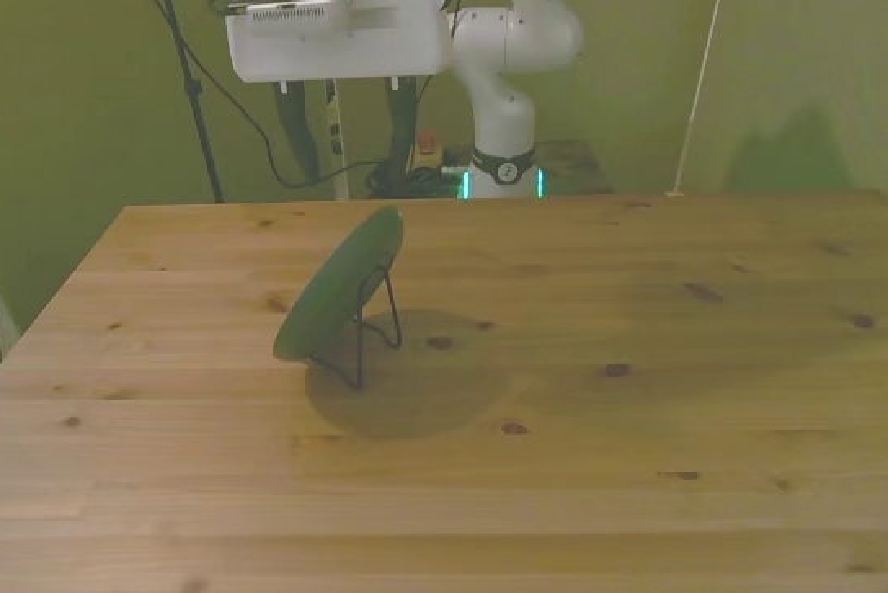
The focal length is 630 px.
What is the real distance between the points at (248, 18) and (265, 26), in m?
0.016
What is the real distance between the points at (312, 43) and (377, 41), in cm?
6.0
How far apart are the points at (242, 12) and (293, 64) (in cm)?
6.1
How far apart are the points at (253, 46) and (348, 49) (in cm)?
9.2
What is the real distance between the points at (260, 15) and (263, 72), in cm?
4.8
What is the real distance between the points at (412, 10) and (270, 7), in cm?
12.8
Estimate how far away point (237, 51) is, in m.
0.562
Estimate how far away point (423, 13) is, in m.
0.488
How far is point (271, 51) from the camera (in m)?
0.550
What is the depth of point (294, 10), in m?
0.529
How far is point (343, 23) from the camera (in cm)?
51.8
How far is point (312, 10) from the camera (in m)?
0.523
